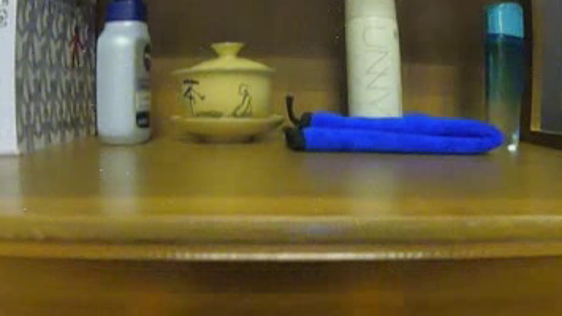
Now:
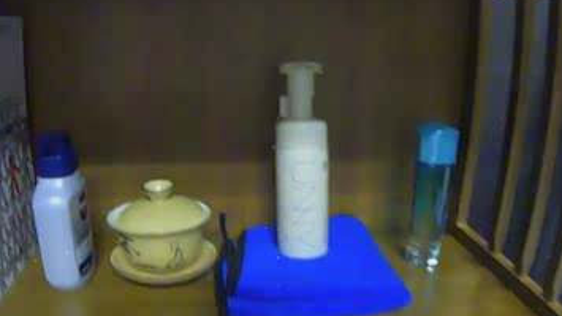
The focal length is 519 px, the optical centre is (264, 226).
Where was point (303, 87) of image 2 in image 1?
out of view
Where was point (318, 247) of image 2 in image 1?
[393, 112]
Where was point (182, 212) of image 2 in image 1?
[252, 64]
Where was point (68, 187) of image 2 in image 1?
[135, 31]
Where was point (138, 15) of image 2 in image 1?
out of view
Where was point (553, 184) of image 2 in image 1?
out of view
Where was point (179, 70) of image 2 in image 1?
out of view
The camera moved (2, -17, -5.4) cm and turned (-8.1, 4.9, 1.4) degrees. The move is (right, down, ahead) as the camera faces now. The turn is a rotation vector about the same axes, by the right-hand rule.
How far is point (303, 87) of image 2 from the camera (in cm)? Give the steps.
Match in image 1: out of view, so can't triangulate
Estimated depth ~ 39.5 cm
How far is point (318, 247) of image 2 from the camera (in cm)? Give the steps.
Match in image 1: (393, 112)
Lens distortion: too large to triangulate
Estimated depth ~ 42.4 cm
